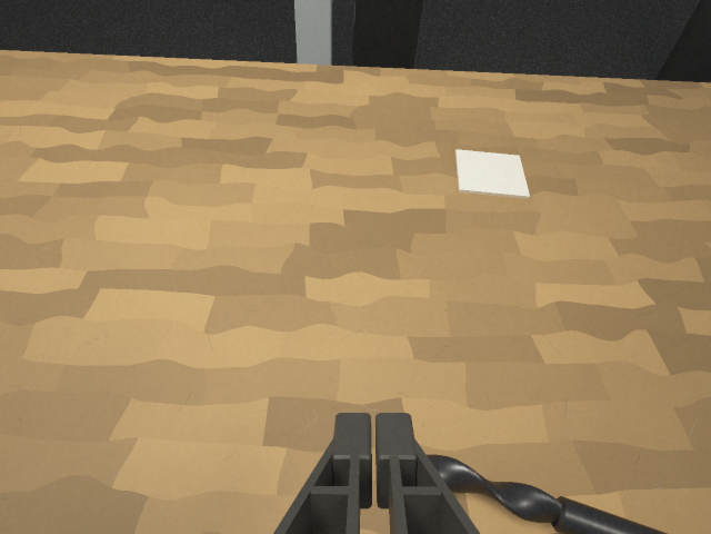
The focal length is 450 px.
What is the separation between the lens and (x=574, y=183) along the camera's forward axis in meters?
0.317

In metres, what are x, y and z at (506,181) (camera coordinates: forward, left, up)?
(0.310, -0.105, 0.059)

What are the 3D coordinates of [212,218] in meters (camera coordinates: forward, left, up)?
(0.275, 0.088, 0.030)

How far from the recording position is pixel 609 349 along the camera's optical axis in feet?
0.742

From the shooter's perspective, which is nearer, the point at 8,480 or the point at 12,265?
the point at 8,480

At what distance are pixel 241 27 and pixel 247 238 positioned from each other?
263.5 cm

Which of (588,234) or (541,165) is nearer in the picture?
(588,234)

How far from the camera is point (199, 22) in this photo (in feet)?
8.166

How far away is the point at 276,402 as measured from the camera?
19.9 centimetres

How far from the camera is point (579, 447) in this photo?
19.3cm

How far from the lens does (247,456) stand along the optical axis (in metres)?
0.183

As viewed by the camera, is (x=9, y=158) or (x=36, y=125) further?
(x=36, y=125)

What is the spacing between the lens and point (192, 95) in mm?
370

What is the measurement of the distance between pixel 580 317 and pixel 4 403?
0.278 m

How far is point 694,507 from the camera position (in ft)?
0.587

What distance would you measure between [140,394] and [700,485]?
242 mm

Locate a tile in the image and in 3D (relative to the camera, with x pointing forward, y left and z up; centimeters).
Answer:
(491, 174), at (31.5, -9.6, 6.6)

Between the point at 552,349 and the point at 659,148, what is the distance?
9.15 inches
